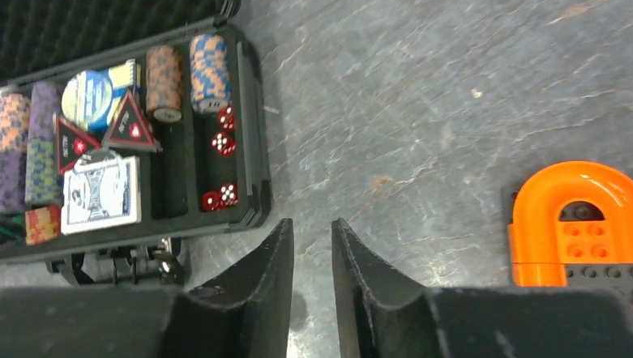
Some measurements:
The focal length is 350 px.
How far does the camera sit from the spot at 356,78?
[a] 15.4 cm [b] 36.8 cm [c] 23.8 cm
b

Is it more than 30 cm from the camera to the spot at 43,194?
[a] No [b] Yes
b

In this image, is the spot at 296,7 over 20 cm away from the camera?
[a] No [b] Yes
b

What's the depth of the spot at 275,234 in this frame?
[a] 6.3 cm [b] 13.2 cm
b

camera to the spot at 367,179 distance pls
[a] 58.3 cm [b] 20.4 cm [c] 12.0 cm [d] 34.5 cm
d

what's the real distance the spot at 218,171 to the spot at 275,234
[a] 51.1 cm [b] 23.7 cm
b

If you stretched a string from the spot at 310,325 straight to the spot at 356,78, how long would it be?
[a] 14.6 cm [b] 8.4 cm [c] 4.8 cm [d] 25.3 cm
d

